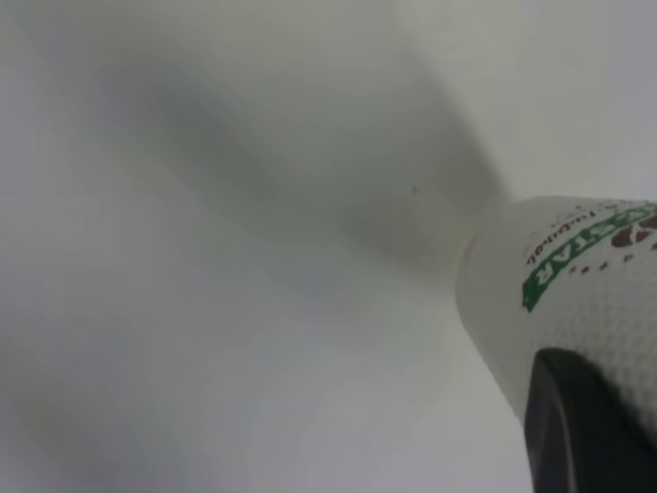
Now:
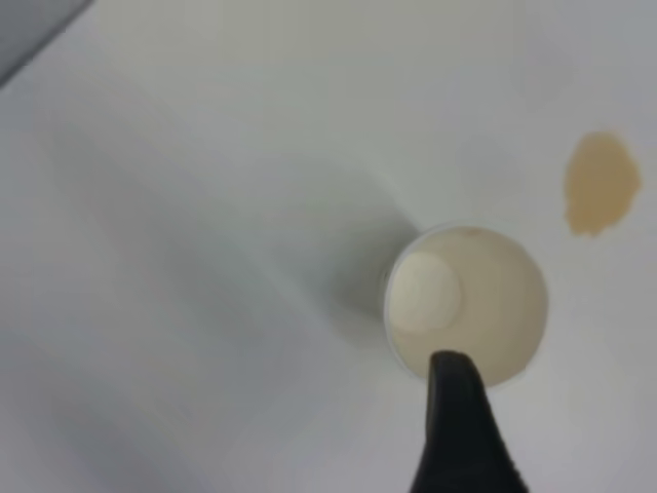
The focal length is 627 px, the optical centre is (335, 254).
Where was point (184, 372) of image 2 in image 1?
[125, 333]
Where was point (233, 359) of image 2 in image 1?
[210, 318]
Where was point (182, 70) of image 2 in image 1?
out of view
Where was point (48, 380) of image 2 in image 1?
out of view
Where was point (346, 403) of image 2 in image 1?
[385, 392]
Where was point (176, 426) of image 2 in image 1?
[109, 417]
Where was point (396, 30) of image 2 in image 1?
out of view
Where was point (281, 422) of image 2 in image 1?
[282, 416]
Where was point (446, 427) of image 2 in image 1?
on the gripper
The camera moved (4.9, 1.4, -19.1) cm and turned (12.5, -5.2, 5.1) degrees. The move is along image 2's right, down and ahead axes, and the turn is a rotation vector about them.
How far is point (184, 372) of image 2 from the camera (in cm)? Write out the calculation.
Match in image 1: (125, 333)
Lens distortion: small
Without the rotation = (125, 333) rotated by (-12.5, 5.2, -5.1) degrees = (191, 491)
Shift in y = 491 - 372 = 119 px
Pixels from centre = 491 - 254 = 237 px
Depth = (focal length * move down - pixels from centre * move ahead) / shift = (627 * 1.4 - 237 * (-19.1)) / 119 = (877.8 - (-4526.7)) / 119 = 5404.5 / 119 = 45.4 cm
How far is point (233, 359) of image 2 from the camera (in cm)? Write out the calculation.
Match in image 1: (210, 318)
Lens distortion: small
Without the rotation = (210, 318) rotated by (-12.5, 5.2, -5.1) degrees = (276, 469)
Shift in y = 469 - 359 = 110 px
Pixels from centre = 469 - 254 = 215 px
Depth = (focal length * move down - pixels from centre * move ahead) / shift = (627 * 1.4 - 215 * (-19.1)) / 110 = (877.8 - (-4106.5)) / 110 = 4984.3 / 110 = 45.3 cm
